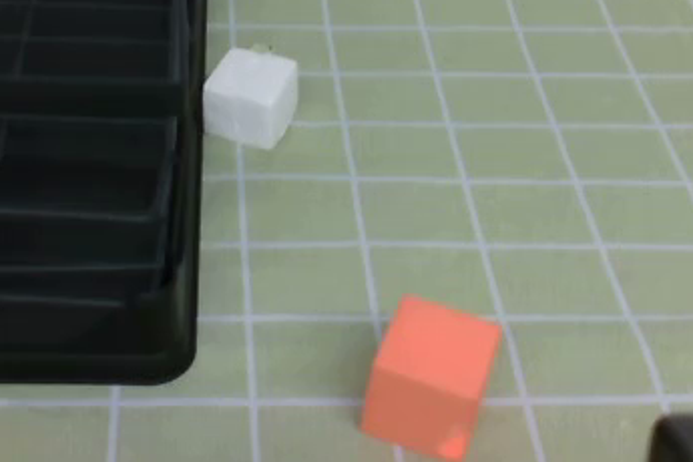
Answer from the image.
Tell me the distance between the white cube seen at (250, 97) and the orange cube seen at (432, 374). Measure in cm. About 17.1 centimetres
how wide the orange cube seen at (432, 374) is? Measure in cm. About 3.5 centimetres
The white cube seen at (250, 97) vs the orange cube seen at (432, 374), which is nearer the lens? The orange cube
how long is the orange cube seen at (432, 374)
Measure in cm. About 5.0 centimetres
